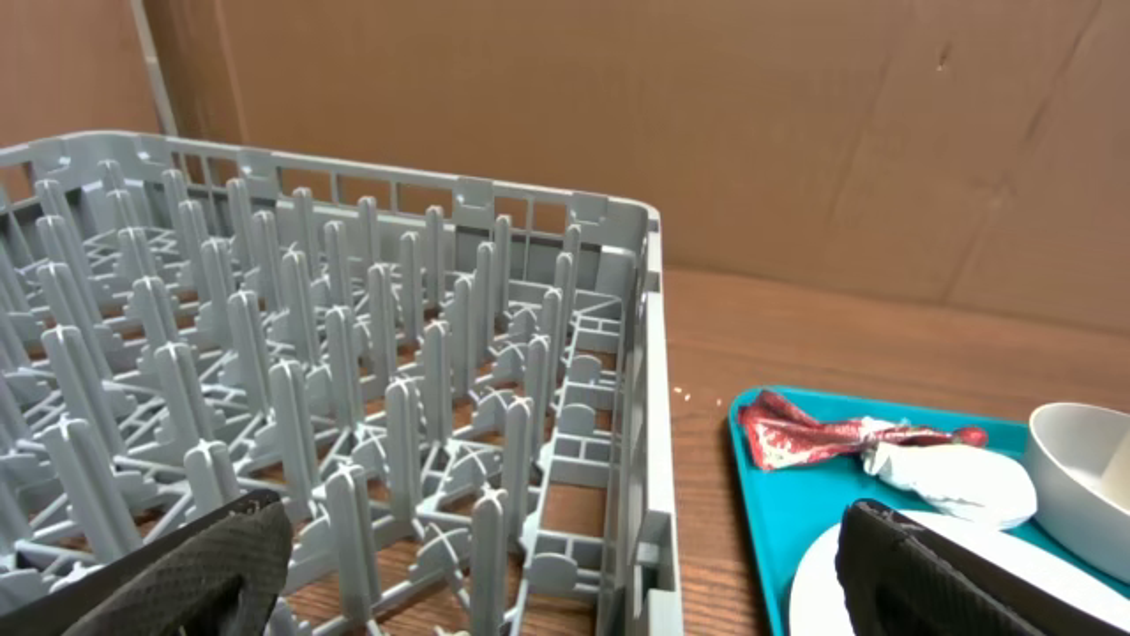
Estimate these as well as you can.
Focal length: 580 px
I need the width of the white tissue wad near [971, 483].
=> Around 3.9 cm, I'd say.
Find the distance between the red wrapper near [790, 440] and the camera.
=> Estimated at 35.6 cm.
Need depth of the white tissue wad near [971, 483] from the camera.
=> It's roughly 31.6 cm from the lens.
